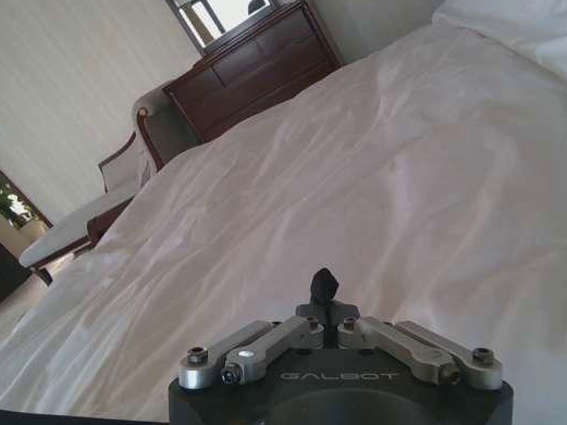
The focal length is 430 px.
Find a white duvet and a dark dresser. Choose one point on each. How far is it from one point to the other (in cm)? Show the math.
White duvet: at (472, 191), depth ~ 43.0 cm
Dark dresser: at (283, 53), depth ~ 276.5 cm
Difference in the image plane ~ 107.4 cm
Depth difference = 276.5 - 43.0 = 233.5 cm
Straight-line distance = sqrt(difference in the image plane**2 + depth difference**2) = sqrt(107.4**2 + 233.5**2) = 257.0 cm
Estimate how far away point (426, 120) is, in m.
0.62
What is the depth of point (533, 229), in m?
0.34
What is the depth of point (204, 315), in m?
0.51
